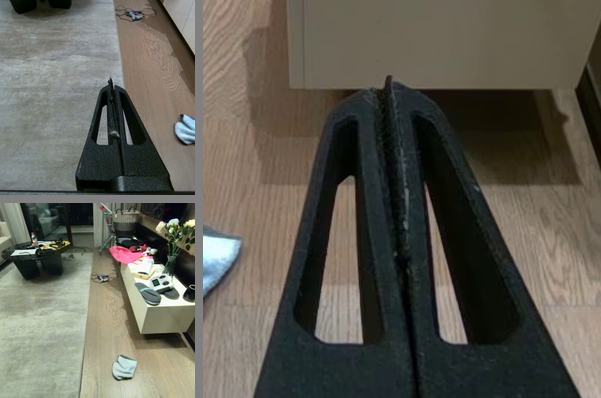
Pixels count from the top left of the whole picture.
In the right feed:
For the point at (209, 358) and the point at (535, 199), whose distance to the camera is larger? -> point at (535, 199)
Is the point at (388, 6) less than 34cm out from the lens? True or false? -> false
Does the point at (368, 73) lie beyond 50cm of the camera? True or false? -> true
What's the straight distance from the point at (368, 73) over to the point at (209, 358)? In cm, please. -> 39.9
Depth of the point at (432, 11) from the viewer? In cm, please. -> 86.3
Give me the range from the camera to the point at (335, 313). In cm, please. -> 88.4
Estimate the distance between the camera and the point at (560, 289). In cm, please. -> 92.1
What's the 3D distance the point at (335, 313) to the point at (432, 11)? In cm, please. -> 37.6
